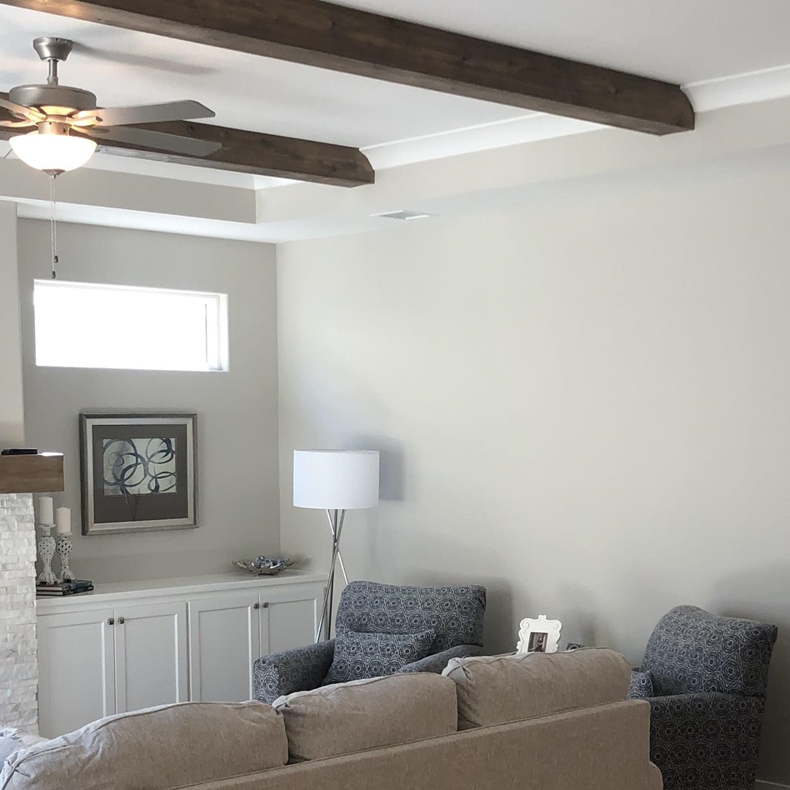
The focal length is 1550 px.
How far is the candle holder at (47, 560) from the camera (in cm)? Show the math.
Endpoints: (42, 523), (48, 587)
Physical size: about 32.6 cm
Size in the image = sqrt((48 - 42)^2 + (587 - 523)^2) = 64 px
Depth = focal length * physical size / size in the image = 1550 * 32.6 / 64 = 789.5 cm
